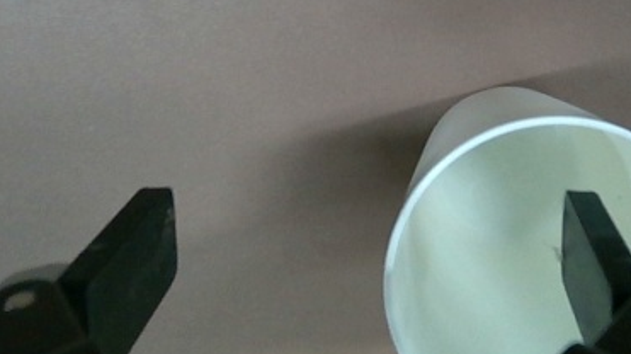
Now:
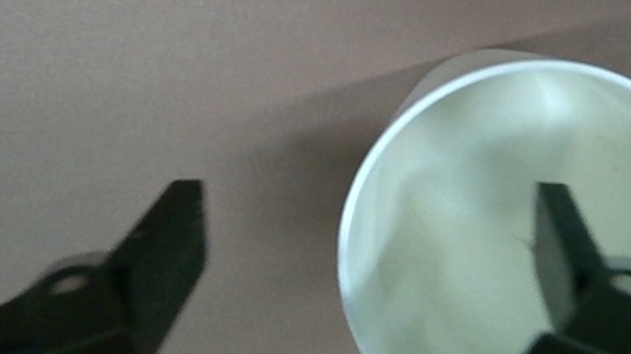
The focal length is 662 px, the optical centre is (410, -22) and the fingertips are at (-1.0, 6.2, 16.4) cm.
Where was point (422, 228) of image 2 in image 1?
[449, 246]
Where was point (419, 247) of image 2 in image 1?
[447, 264]
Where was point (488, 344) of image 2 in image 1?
[512, 352]
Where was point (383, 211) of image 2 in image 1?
[421, 237]
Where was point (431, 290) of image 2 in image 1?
[458, 302]
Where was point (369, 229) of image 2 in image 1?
[411, 251]
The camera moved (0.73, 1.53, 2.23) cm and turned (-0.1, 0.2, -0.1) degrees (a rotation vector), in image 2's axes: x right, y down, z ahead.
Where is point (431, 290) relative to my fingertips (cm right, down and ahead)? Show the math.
In image 1: (458, 302)
Lens distortion: small
With the camera's turn undone = (458, 302) rotated by (0.1, -0.2, 0.1) degrees = (455, 301)
Parallax in x = 455 - 431 = 24 px
Pixels from centre = 455 - 410 = 45 px
Depth = (focal length × move right - pixels from centre × move ahead) / parallax = (662 × 0.73 - 45 × 2.23) / 24 = (483.26 - 100.35) / 24 = 382.91 / 24 = 16.0 cm
Right of the camera = (x - centre x) × depth / focal length = (431 - 410) × 16.0 / 662 = 0.5 cm
Down from the camera = (y - centre y) × depth / focal length = (290 - (-22)) × 16.0 / 662 = 7.5 cm
Offset = (right, down, depth) - fingertips = (0.5, 7.5, 16.0) - (-1.0, 6.2, 16.4) = (1.5, 1.3, -0.4) cm
Is that point where the fingertips would close? maybe
